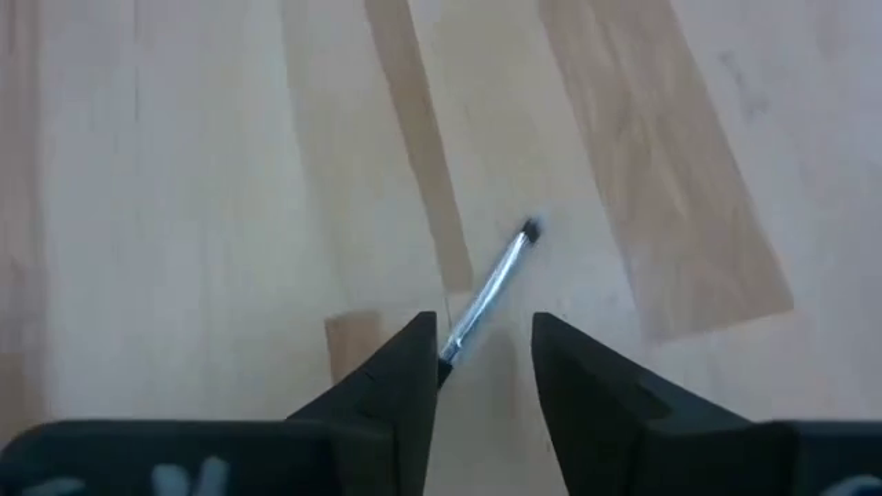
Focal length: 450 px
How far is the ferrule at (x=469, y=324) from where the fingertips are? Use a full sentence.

Measured at the fingertips, my distance to the ferrule at (x=469, y=324) is 1.8 cm.

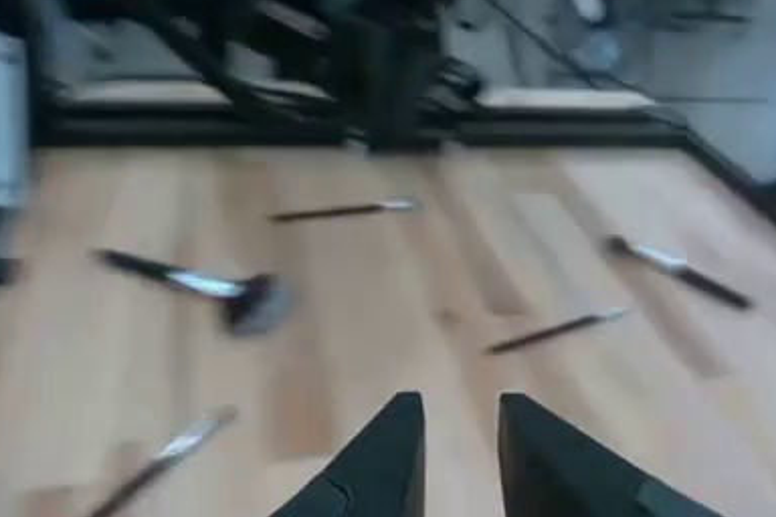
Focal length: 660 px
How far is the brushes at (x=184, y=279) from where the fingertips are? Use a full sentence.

Measured at the fingertips, my distance to the brushes at (x=184, y=279) is 42.6 cm.

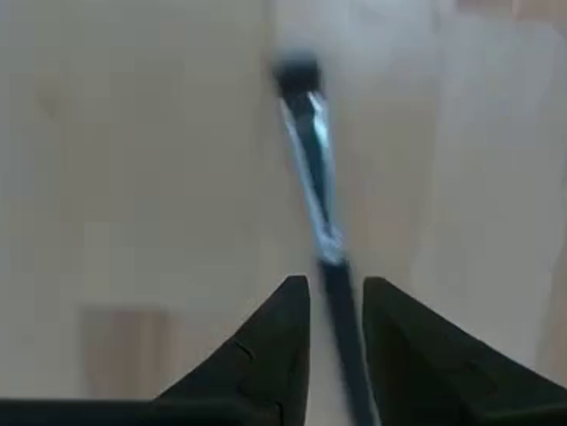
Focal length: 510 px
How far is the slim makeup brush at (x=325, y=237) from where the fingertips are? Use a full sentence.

Measured at the fingertips, my distance to the slim makeup brush at (x=325, y=237) is 2.8 cm.

